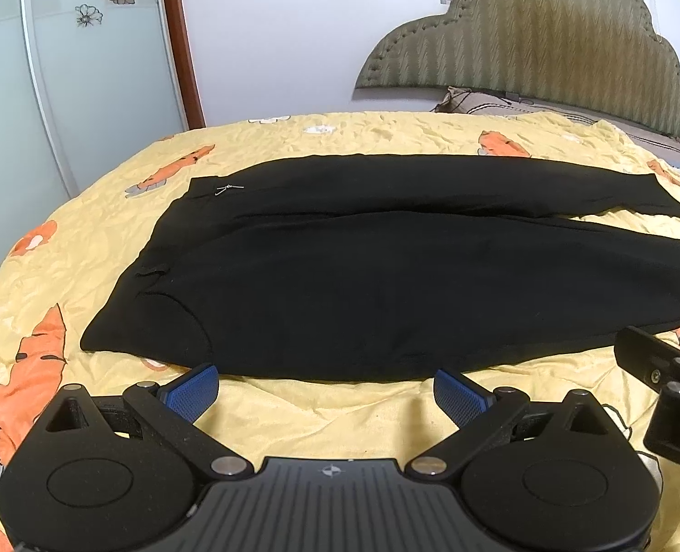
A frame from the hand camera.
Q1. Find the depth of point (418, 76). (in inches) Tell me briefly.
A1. The z-distance from the camera to point (418, 76) is 46.0 in.

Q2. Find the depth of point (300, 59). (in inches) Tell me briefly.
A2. The z-distance from the camera to point (300, 59) is 48.5 in.

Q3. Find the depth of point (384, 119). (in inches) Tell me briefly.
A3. The z-distance from the camera to point (384, 119) is 25.9 in.

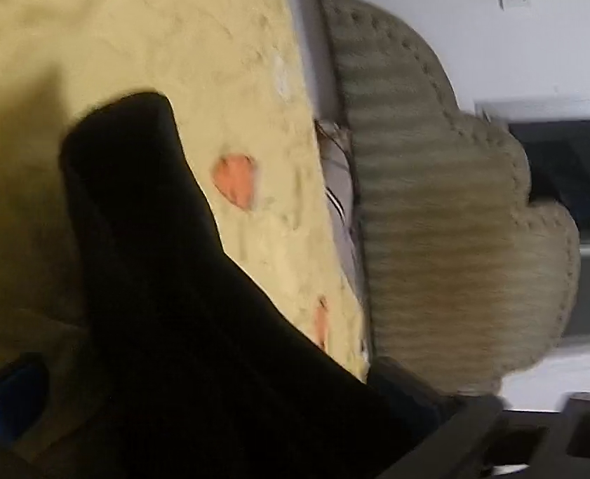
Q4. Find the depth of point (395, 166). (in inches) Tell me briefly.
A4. The z-distance from the camera to point (395, 166) is 58.3 in.

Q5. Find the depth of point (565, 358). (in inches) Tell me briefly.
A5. The z-distance from the camera to point (565, 358) is 76.6 in.

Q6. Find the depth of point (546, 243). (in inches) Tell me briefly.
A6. The z-distance from the camera to point (546, 243) is 62.3 in.

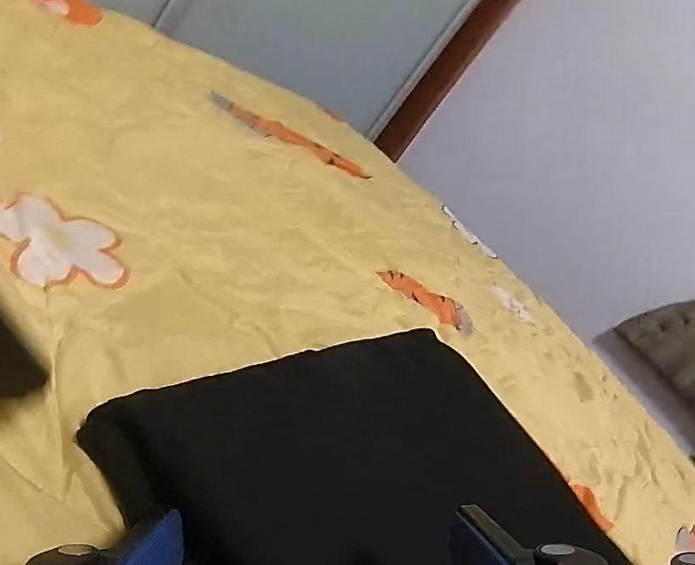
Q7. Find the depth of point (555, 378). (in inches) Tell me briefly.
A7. The z-distance from the camera to point (555, 378) is 20.9 in.

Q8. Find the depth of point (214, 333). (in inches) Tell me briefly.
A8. The z-distance from the camera to point (214, 333) is 9.5 in.

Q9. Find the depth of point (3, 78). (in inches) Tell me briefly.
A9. The z-distance from the camera to point (3, 78) is 12.4 in.

